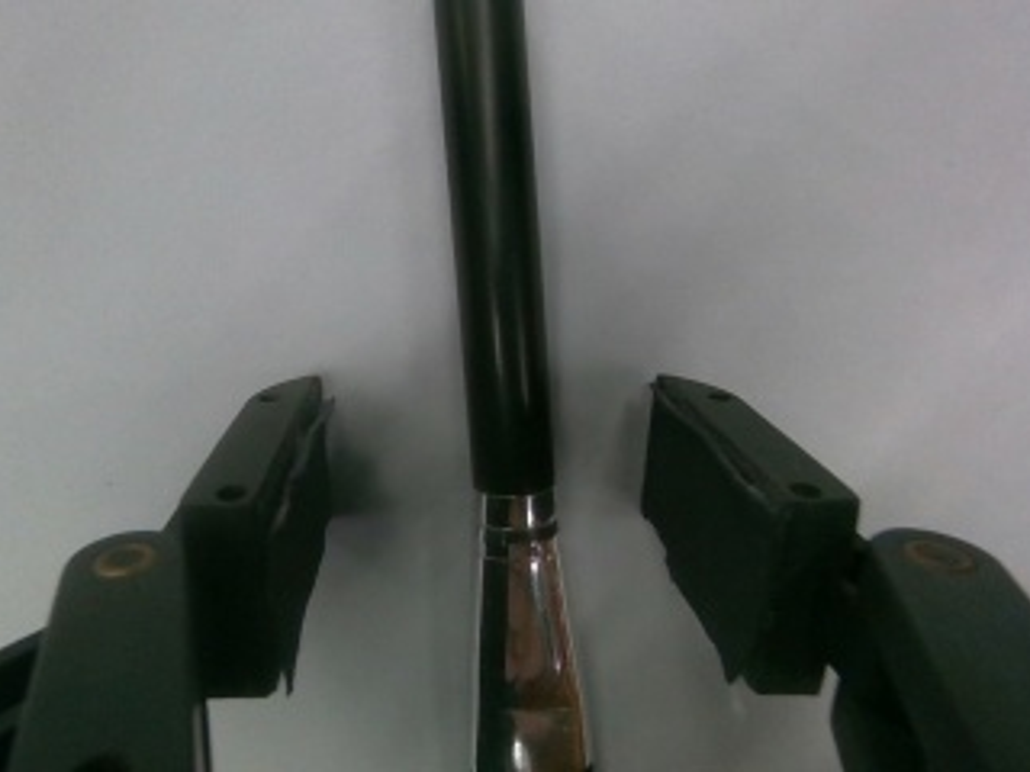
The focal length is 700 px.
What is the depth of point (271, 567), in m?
0.07
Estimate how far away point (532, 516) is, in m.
0.09
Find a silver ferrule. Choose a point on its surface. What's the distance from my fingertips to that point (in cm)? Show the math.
Where the fingertips would meet: pixel (482, 433), depth ~ 11.4 cm
Silver ferrule: pixel (529, 715), depth ~ 9.1 cm
Forward = object depth - fingertip depth = 9.1 - 11.4 = -2.3 cm
Right of the fingertips ~ 0.4 cm
Down from the fingertips ~ 3.6 cm
Distance = sqrt(forward**2 + right**2 + down**2) = sqrt((-2.3)**2 + 0.4**2 + 3.6**2) = 4.3 cm
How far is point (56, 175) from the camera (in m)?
0.10
